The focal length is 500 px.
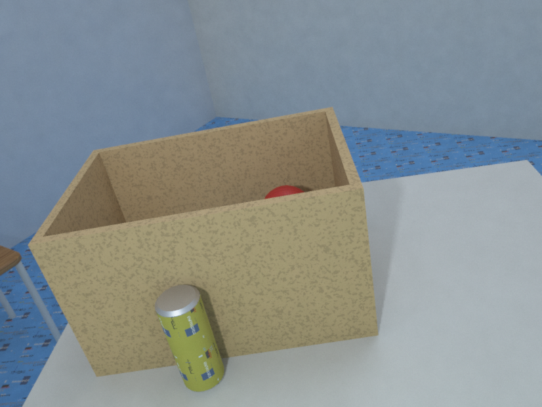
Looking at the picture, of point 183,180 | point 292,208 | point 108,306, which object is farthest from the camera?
point 183,180

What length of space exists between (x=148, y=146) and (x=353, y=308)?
1.298 feet

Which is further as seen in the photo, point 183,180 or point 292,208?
point 183,180

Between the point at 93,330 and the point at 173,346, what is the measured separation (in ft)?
0.40

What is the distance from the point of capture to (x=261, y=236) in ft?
1.86

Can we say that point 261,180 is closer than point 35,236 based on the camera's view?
No

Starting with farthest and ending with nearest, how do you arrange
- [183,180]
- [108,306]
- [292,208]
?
[183,180] → [108,306] → [292,208]

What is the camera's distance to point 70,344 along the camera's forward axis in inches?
29.12

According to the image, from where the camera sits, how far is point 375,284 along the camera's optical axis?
0.73m

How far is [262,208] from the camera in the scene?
54.7cm

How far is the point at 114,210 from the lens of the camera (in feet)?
2.62

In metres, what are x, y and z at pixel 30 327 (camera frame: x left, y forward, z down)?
(1.098, 2.288, 0.565)

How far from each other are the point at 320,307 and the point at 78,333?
1.006ft

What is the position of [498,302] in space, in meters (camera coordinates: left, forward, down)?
(-0.299, 0.658, 0.130)

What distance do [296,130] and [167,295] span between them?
328mm

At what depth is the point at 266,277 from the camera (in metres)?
0.60

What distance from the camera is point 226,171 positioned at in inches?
31.46

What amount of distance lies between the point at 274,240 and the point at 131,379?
0.924 ft

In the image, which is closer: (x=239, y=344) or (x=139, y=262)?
(x=139, y=262)

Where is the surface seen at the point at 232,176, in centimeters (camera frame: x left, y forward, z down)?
(6.1, 80.3, -4.4)

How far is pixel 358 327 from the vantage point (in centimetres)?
63.9

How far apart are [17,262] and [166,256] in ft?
5.31

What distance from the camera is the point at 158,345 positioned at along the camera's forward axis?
64.7cm
